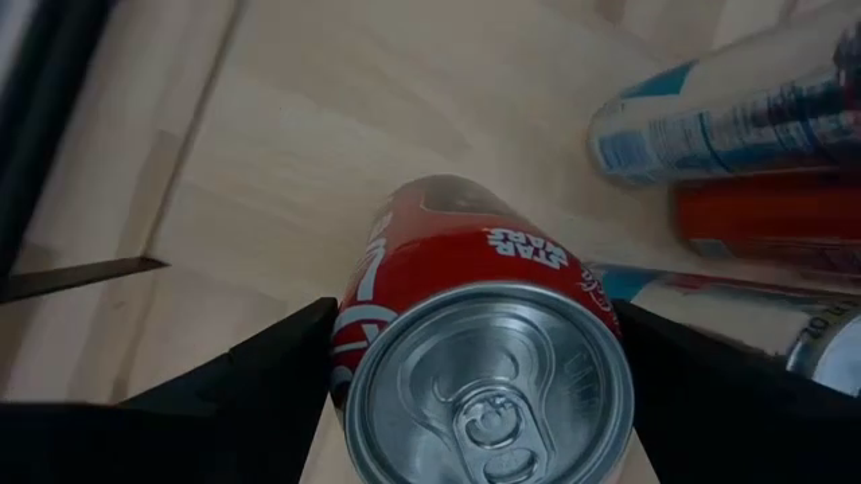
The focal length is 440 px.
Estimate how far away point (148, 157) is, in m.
0.234
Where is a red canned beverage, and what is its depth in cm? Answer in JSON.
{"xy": [482, 390], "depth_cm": 8.1}
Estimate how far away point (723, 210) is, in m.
0.225
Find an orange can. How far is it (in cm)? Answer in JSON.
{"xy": [782, 219], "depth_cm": 19.4}
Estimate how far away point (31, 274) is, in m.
0.224
